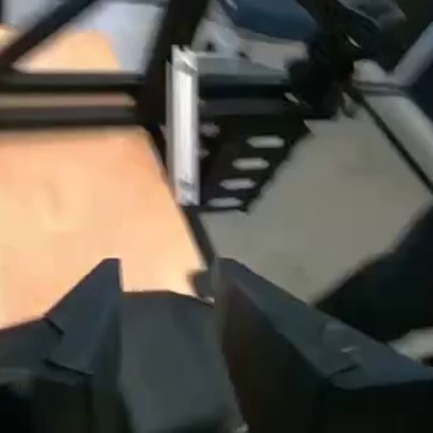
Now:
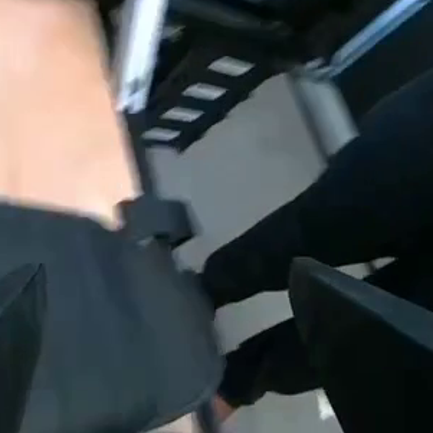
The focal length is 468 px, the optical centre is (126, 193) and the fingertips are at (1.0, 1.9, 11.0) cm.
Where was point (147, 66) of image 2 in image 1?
[192, 168]
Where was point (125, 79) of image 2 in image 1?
[178, 180]
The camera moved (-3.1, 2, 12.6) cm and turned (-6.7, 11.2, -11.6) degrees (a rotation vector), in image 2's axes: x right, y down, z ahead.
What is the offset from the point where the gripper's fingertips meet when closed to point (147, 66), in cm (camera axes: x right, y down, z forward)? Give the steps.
Same point in image 1: (192, 168)
Lens distortion: small
Without the rotation = (192, 168) rotated by (6.7, -11.2, 11.6) degrees = (110, 118)
Disparity in y = 118 − 66 = 52 px
Pixels from centre = 118 − 193 = -75 px
Depth = (focal length × move down − pixels from centre × move ahead) / disparity = (468 × 2 − (-75) × 12.6) / 52 = (936 − (-945)) / 52 = 1881 / 52 = 36.2 cm
Right of the camera = (x − centre x) × depth / focal length = (147 − 126) × 36.2 / 468 = 1.6 cm
Down from the camera = (y − centre y) × depth / focal length = (66 − 193) × 36.2 / 468 = -9.8 cm
From the fingertips = (right, down, depth) − fingertips = (1.6, -9.8, 36.2) − (1.0, 1.9, 11.0) = (0.6, -11.7, 25.2) cm
If I closed now, would that point be between the fingertips? no
